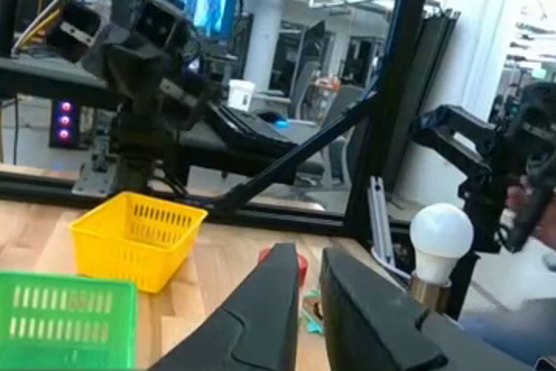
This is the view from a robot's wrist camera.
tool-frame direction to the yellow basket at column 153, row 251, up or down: Down.
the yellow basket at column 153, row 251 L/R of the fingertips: Left.
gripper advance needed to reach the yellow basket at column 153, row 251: 374 millimeters.
